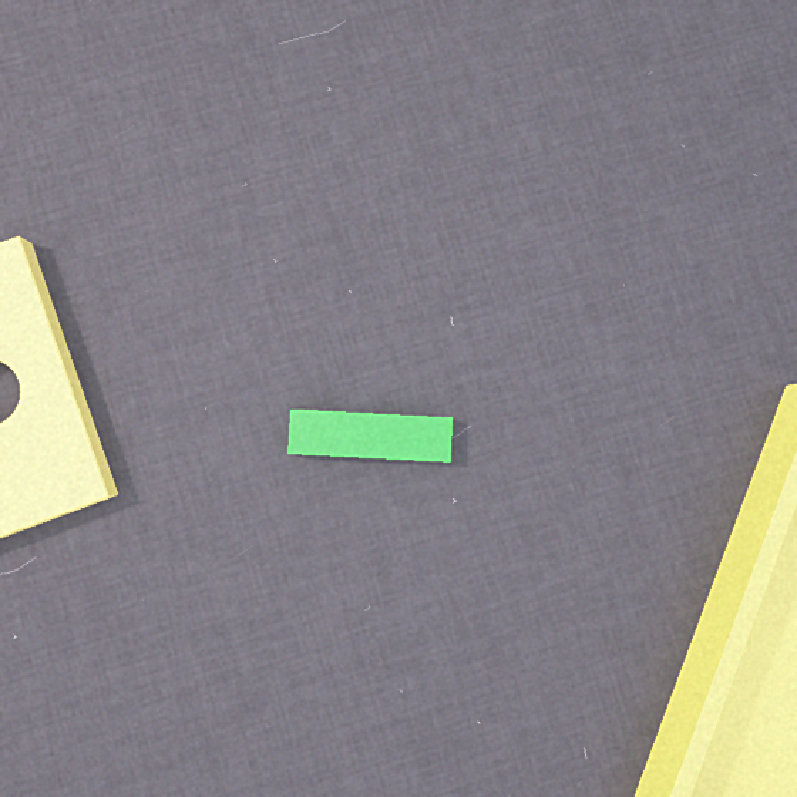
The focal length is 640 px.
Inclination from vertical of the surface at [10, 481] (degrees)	90
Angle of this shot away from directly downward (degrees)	5
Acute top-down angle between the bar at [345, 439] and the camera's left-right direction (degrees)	3
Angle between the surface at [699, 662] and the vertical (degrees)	0
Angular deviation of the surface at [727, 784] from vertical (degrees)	90
